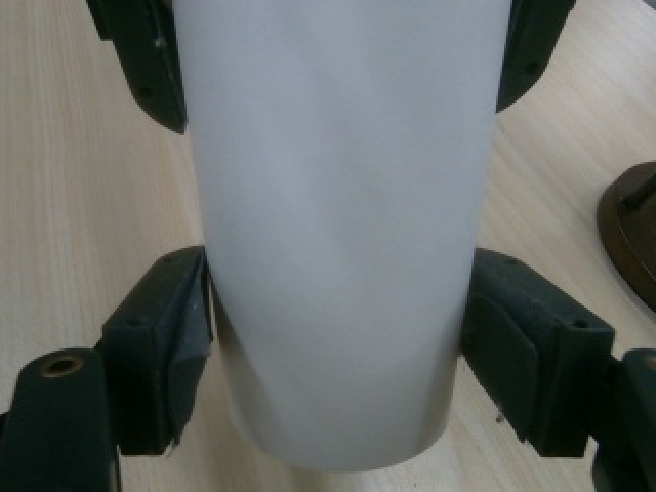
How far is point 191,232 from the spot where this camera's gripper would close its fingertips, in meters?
0.085

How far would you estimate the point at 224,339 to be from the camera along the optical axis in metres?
0.086

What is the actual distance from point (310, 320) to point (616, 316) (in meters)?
0.172

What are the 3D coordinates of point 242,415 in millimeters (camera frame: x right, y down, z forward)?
(-18, 35, 90)

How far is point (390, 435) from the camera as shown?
85mm

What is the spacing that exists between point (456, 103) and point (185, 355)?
0.057 meters

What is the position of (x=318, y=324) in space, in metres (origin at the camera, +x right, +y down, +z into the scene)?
(-0.002, 0.013, 0.073)

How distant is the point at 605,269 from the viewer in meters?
0.207

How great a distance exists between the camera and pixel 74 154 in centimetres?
18.6

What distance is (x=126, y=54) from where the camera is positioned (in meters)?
0.067

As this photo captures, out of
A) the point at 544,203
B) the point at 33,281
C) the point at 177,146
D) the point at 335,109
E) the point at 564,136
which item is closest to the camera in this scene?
the point at 335,109

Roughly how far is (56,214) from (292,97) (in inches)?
5.95

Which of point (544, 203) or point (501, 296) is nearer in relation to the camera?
point (501, 296)

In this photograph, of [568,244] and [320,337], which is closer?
[320,337]

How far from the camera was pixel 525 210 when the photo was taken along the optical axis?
220 millimetres

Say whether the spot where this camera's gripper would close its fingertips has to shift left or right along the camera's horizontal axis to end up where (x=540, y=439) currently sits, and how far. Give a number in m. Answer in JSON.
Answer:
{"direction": "right", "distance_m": 0.034}

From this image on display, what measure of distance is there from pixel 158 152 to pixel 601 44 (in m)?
0.314

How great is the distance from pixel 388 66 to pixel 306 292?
35 millimetres

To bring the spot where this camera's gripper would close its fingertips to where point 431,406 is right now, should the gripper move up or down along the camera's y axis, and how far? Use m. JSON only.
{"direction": "down", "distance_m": 0.025}

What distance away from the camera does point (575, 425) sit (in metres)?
0.072

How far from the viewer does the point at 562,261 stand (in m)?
0.205

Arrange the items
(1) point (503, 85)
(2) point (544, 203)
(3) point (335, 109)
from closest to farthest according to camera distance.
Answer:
1. (3) point (335, 109)
2. (1) point (503, 85)
3. (2) point (544, 203)

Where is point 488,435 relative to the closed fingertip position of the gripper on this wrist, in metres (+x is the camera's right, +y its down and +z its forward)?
(0.054, 0.058, 0.042)

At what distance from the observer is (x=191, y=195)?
0.187 meters

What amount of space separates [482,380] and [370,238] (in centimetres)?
4.1

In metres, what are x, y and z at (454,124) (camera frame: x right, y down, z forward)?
(0.017, -0.017, 0.064)

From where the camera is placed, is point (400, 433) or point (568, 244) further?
point (568, 244)
